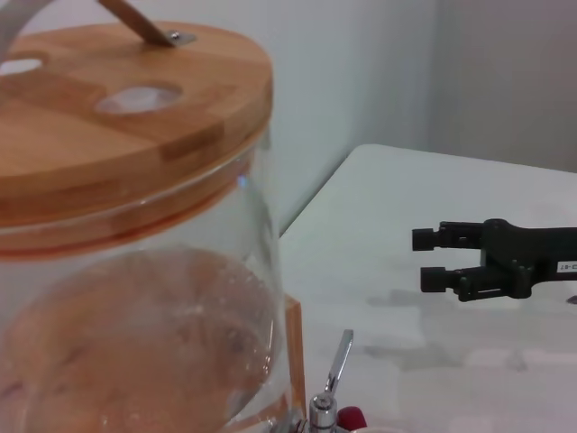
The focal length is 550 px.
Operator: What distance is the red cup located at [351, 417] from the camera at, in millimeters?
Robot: roughly 384 mm
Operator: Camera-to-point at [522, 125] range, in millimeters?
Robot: roughly 1075 mm
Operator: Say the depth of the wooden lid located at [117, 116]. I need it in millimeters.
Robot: roughly 161 mm
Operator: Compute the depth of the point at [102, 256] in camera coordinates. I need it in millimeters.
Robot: roughly 180 mm
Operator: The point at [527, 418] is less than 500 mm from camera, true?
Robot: yes
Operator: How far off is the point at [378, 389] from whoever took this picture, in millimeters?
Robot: roughly 415 mm
